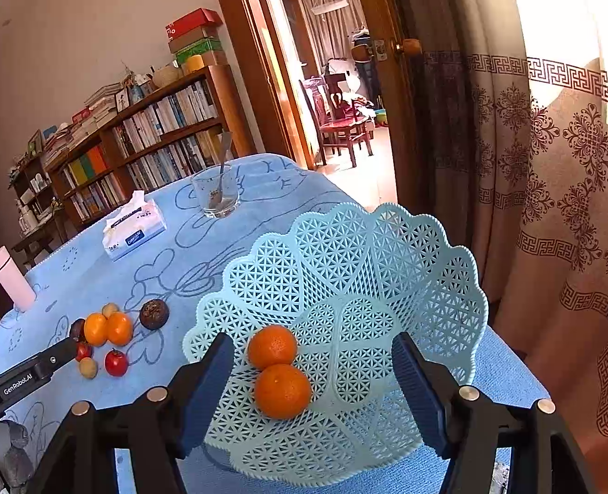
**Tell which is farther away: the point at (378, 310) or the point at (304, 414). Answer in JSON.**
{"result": "point at (378, 310)"}

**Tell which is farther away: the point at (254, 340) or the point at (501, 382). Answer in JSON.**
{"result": "point at (254, 340)"}

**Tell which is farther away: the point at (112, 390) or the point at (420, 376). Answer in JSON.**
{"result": "point at (112, 390)"}

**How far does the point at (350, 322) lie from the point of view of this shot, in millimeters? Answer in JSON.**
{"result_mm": 217}

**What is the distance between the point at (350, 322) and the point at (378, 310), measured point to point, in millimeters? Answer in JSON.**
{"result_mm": 24}

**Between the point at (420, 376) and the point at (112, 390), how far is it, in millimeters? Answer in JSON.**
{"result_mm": 300}

